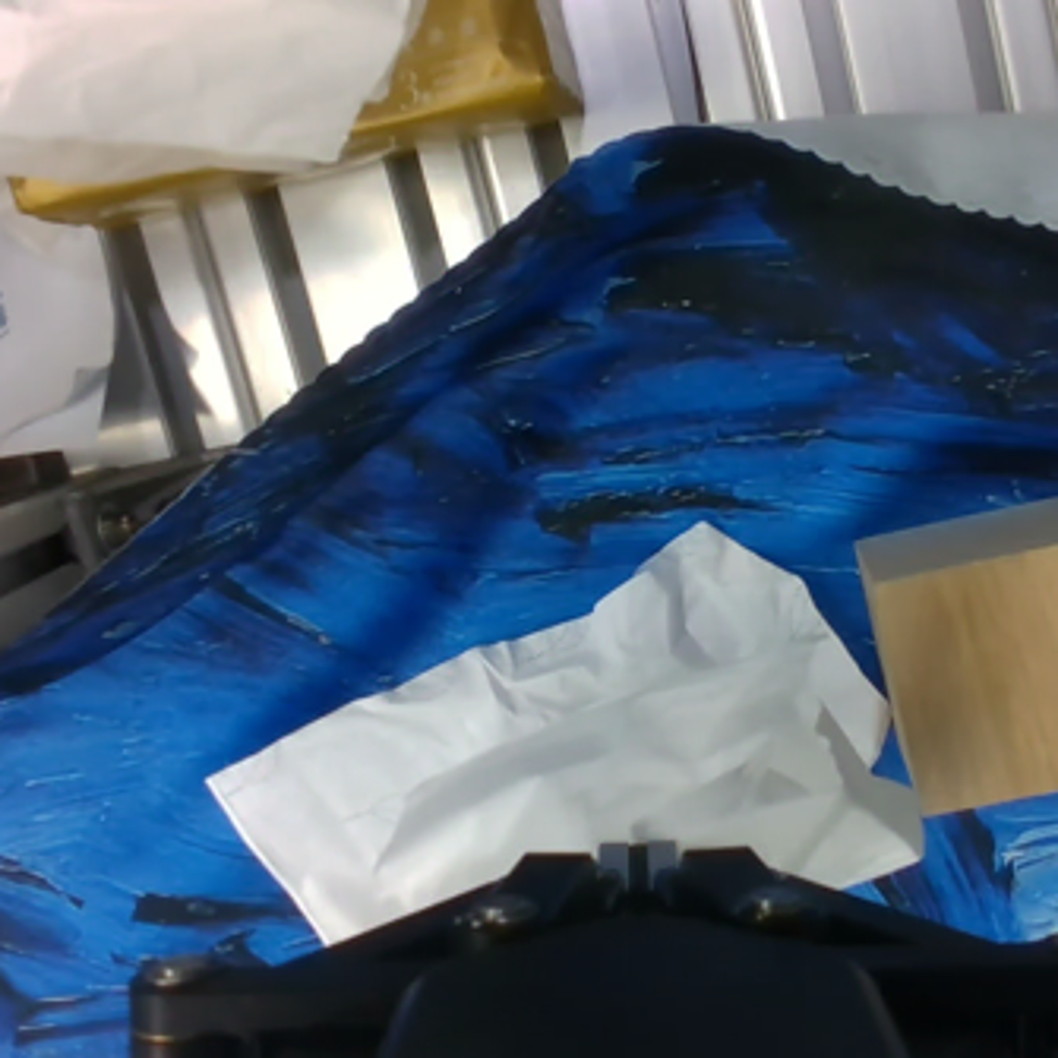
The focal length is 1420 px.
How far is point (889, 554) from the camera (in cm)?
37.3
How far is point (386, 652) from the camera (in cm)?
40.4
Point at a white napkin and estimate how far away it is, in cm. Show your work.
Pixel: (671, 721)
Edge pixels: (325, 941), (853, 669)
Size in pixels = √((853 - 325)² + (941 - 669)²) = 594 px
Actual size ≈ 17.3 cm
Distance from the camera = focal length · actual size / size in pixels = 1420 · 17.3 / 594 = 41.4 cm
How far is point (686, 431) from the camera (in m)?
0.394
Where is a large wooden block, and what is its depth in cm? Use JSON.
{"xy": [993, 585], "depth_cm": 34.2}
